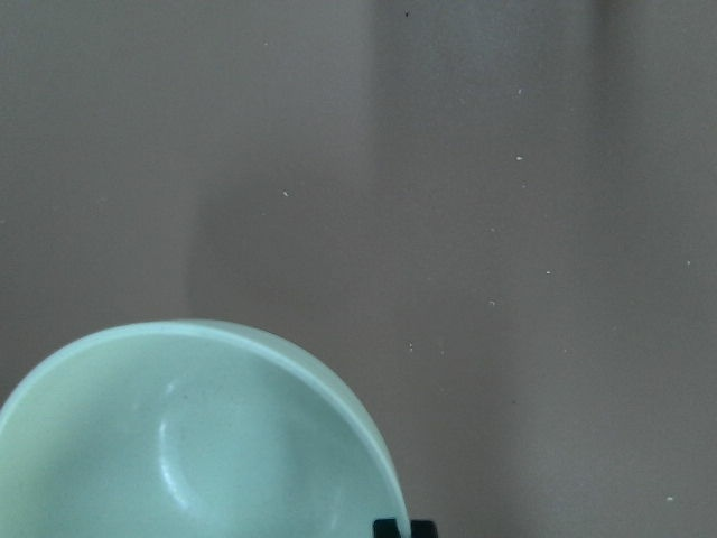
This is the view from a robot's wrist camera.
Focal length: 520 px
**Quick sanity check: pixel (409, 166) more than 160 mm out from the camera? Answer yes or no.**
Yes.

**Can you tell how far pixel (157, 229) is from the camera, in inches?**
13.0 in.

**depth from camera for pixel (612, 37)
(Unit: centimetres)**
27.8 cm.

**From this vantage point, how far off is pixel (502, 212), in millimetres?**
289 mm.

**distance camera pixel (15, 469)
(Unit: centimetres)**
18.3 cm.

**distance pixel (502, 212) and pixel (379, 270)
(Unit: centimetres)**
7.7 cm.

